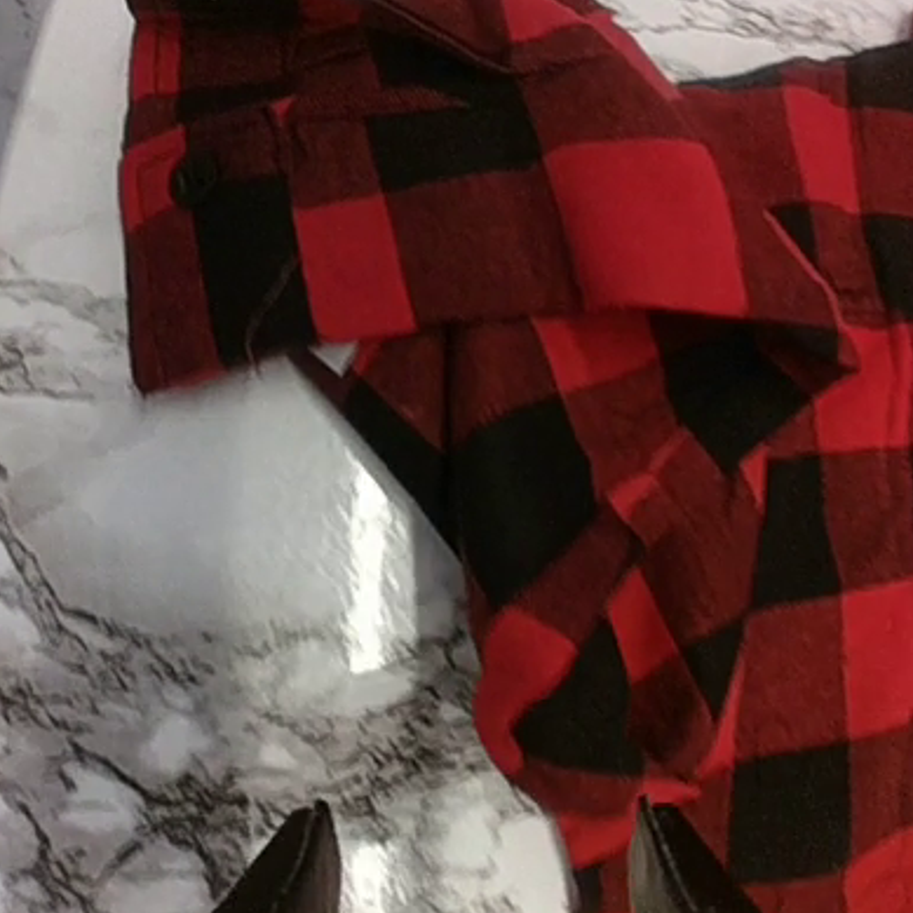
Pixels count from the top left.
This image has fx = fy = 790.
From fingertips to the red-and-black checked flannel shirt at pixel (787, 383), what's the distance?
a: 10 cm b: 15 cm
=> b
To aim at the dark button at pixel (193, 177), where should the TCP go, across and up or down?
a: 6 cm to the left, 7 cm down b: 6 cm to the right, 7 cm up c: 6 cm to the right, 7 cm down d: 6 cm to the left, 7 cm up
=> d
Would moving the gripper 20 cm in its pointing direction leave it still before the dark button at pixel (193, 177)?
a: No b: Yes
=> a
